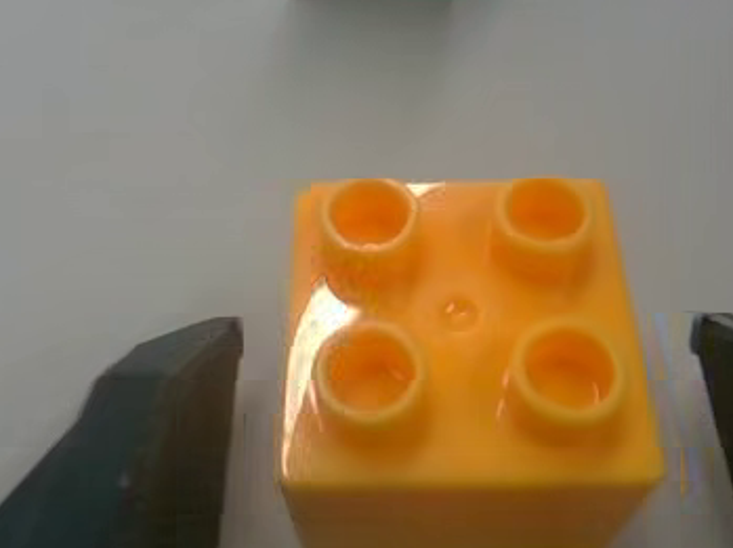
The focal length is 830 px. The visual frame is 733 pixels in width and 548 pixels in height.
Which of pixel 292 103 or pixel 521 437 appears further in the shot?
pixel 292 103

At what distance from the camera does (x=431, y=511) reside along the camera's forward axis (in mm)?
75

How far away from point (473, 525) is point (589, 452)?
0.015m

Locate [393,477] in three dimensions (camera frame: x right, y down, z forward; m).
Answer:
(0.002, 0.017, 0.070)

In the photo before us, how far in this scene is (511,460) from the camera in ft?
0.233

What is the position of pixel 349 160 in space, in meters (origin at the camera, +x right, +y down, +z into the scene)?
(-0.003, -0.018, 0.132)

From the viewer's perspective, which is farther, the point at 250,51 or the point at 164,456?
the point at 250,51

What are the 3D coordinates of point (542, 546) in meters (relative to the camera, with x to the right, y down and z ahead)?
(0.018, 0.027, 0.082)

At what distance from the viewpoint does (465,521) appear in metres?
0.078

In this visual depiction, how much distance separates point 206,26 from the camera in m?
0.153

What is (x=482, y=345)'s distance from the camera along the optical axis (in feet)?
0.257

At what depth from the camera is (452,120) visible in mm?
136

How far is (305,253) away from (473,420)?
2.6 centimetres

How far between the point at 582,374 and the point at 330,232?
0.090ft

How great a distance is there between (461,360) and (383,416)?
1.2 cm

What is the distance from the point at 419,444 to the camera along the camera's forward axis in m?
0.072

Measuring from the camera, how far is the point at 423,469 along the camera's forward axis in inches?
2.78

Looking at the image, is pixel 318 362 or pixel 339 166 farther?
pixel 339 166

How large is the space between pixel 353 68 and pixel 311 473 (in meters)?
0.091

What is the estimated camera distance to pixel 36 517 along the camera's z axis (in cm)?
6.3

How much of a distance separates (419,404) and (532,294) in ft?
0.061
